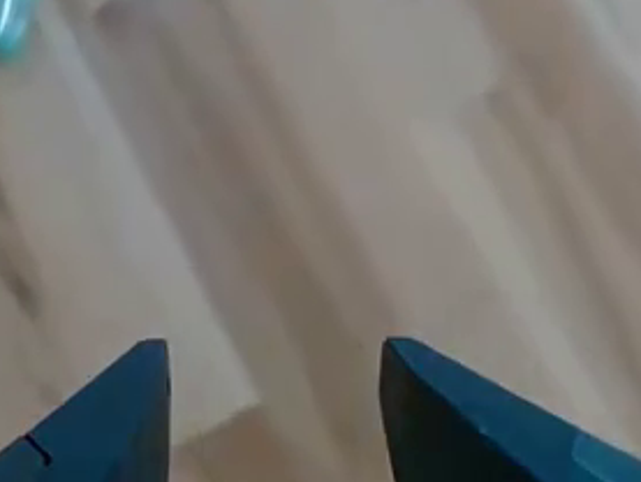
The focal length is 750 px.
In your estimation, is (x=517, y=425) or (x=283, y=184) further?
(x=283, y=184)

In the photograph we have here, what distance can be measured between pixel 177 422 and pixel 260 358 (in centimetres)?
3.3

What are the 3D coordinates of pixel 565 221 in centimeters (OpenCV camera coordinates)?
(8.2, -0.7, 26.7)

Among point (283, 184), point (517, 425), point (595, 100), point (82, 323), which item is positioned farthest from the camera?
point (595, 100)

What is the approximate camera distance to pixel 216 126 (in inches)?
9.90

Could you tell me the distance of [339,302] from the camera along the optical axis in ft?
0.81

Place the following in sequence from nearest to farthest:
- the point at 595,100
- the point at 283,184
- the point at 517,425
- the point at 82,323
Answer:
1. the point at 517,425
2. the point at 82,323
3. the point at 283,184
4. the point at 595,100

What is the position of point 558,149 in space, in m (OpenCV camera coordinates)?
(0.081, -0.032, 0.272)

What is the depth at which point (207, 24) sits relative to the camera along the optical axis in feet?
0.85

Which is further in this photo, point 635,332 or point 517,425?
point 635,332

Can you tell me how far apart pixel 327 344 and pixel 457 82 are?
10.2 centimetres

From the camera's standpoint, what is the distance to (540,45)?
0.28 metres

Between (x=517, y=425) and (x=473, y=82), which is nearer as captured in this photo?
(x=517, y=425)

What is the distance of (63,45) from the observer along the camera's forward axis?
0.812 feet

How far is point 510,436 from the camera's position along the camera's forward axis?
0.08 metres

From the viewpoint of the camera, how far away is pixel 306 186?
253 mm

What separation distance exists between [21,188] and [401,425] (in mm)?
179

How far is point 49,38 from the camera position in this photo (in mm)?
247

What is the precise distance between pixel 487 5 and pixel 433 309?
4.38 inches

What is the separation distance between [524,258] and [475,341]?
33 millimetres

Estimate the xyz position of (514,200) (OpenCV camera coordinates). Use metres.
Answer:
(0.064, -0.014, 0.265)

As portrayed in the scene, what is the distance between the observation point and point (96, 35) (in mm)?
250

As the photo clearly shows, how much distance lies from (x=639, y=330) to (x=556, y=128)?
0.240ft
